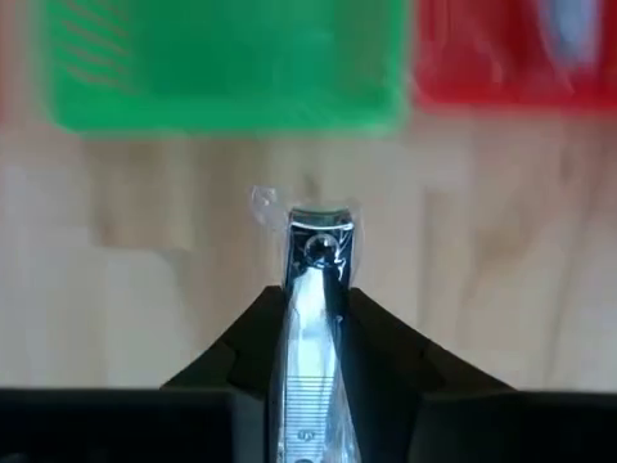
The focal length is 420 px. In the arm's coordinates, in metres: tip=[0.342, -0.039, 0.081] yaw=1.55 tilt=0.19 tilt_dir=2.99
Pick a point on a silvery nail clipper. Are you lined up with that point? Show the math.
Silvery nail clipper: pixel (314, 323)
Spot straight below the gripper: (312, 304)
Gap right in the image ≈ -0.001 m
Gap up in the image ≈ 0.000 m
Image right, in the arm's axes = (cos(yaw), sin(yaw)) = (cos(1.55), sin(1.55)) = (0.021, 1.000)
Image up, in the arm's axes = (-sin(yaw), cos(yaw)) = (-1.000, 0.021)
Move = gap right × image right + gap up × image up = -0.001 × (0.021, 1.000) + 0.000 × (-1.000, 0.021) = (0.000, -0.001) m
Goal = tip + move = (0.342, -0.039) + (0.000, -0.001) = (0.342, -0.040) m
Distance to move = √(0.000² + (-0.001)²) = 0.001 m
Lined up (within 0.02 m)? 0.001 < 0.02, so yes
